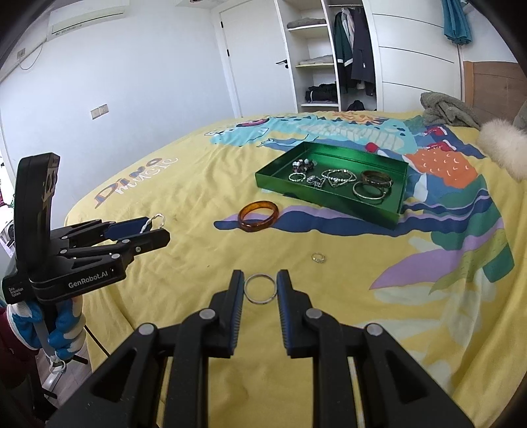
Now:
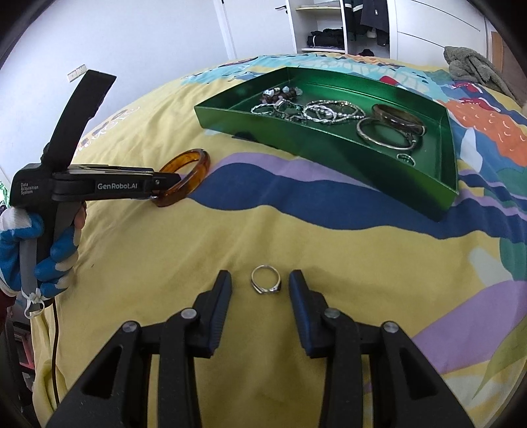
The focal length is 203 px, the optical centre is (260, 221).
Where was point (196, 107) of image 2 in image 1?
[255, 174]
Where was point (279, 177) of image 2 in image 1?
[316, 217]
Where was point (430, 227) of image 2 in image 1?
[389, 232]
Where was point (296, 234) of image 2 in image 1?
[329, 240]
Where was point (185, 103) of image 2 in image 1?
[230, 164]
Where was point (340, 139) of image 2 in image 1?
[343, 197]
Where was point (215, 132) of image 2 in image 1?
[269, 191]
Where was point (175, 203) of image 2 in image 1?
[263, 229]
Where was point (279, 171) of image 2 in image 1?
[315, 214]
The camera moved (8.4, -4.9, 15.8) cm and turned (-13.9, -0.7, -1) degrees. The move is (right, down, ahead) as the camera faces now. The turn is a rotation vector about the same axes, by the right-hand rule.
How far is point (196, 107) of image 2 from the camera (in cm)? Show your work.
Same point in image 1: (255, 174)
Lens distortion: too large to triangulate
Depth ~ 22.5 cm
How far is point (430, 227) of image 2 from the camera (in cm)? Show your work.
Same point in image 1: (389, 232)
Lens distortion: too large to triangulate
Depth ~ 10.7 cm
